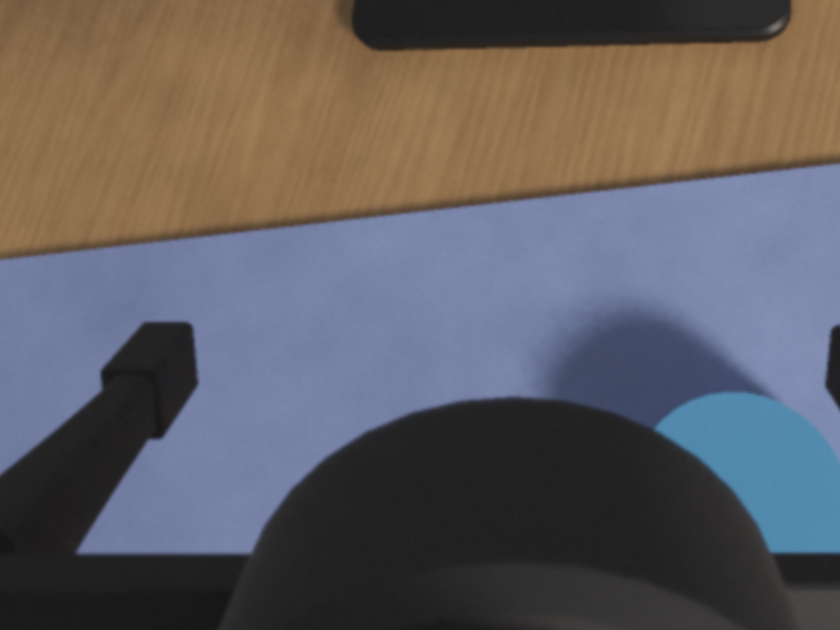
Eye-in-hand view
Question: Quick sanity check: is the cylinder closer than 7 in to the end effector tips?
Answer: yes

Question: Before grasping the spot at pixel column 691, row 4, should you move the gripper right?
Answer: yes

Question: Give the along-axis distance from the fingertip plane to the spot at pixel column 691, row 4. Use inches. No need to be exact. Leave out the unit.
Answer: 6

